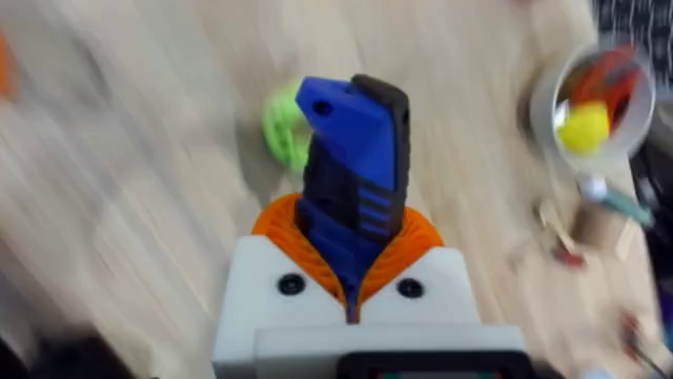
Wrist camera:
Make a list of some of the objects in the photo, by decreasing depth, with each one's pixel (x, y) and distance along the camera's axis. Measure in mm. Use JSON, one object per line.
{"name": "red plastic object", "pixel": [571, 260], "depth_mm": 549}
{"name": "teal tube", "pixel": [595, 190], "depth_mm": 525}
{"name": "brown cylinder", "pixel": [594, 226], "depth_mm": 522}
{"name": "white bowl", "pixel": [633, 127], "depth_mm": 472}
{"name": "orange object", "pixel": [613, 78], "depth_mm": 459}
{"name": "yellow object", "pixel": [586, 127], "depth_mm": 456}
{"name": "green ring", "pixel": [286, 132], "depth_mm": 391}
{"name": "orange object", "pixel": [6, 73], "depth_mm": 332}

